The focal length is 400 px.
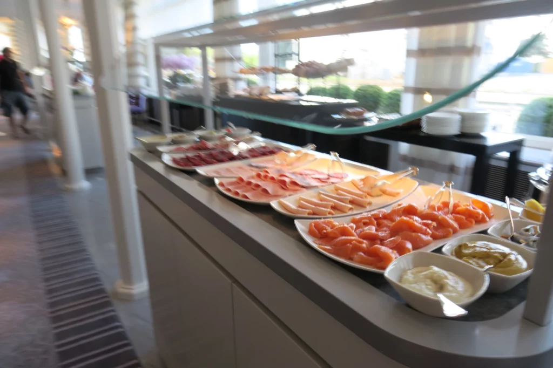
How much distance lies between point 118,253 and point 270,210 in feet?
4.94

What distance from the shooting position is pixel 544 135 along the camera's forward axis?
7.38 feet

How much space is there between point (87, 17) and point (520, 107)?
2.12m

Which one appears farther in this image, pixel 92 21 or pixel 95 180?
pixel 95 180

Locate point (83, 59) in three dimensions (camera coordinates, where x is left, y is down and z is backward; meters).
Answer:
(1.73, -1.12, -3.60)

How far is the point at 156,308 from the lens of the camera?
1.64 metres

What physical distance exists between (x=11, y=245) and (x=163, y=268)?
2069 mm

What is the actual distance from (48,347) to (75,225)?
1544 mm

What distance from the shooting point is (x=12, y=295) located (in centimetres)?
224

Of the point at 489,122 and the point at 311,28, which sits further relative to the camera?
the point at 489,122

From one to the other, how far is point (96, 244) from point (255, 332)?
2390 millimetres

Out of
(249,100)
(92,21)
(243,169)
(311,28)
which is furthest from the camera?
(92,21)

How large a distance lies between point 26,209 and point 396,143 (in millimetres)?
3182

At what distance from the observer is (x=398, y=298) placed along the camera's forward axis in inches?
23.1

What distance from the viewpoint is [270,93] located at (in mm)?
1014

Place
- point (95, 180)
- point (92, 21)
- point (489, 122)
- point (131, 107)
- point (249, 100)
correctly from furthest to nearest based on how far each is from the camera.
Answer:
point (131, 107)
point (95, 180)
point (489, 122)
point (92, 21)
point (249, 100)

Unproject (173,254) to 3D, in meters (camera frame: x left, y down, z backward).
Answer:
(0.33, 0.23, -1.30)

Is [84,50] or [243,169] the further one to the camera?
[84,50]

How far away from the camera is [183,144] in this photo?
166cm

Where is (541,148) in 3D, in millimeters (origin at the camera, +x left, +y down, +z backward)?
(-1586, -212, -2398)

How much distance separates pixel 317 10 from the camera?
0.83 metres

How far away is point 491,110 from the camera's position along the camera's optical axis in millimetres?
2139

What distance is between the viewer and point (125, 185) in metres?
2.01
